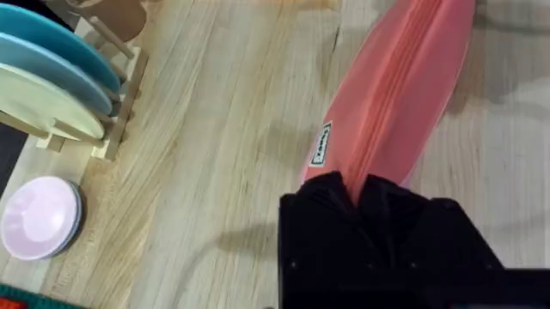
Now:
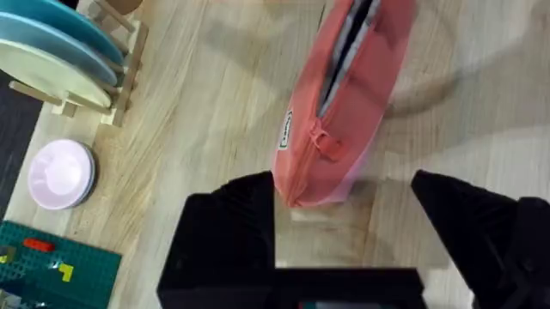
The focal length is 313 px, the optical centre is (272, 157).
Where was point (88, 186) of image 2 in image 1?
[73, 230]
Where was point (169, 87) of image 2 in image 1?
[170, 116]
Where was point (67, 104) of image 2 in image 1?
[54, 137]
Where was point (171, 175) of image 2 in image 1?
[171, 214]
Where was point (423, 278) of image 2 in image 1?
out of view
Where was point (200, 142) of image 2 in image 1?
[205, 175]
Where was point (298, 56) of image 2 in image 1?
[313, 79]
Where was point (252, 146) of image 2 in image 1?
[265, 178]
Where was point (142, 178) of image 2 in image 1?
[136, 218]
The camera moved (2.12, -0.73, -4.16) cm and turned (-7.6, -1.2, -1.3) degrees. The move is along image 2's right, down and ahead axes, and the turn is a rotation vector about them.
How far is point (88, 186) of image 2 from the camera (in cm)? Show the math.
In image 1: (73, 230)
Lens distortion: small
Without the rotation = (73, 230) rotated by (7.6, 1.2, 1.3) degrees = (85, 182)
Parallax in y = 182 - 186 = -4 px, too small to triangulate
Depth by eye ≈ 34.5 cm
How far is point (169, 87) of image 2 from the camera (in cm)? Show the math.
In image 1: (170, 116)
Lens distortion: small
Without the rotation = (170, 116) rotated by (7.6, 1.2, 1.3) degrees = (176, 71)
Parallax in y = 71 - 87 = -16 px
Pixels from centre = 71 - 157 = -86 px
Depth = (focal length × move down - pixels from centre × move ahead) / parallax = (313 × (-0.73) - (-86) × (-4.16)) / (-16) = (-228.49 - 357.76) / (-16) = -586.25 / (-16) = 36.6 cm
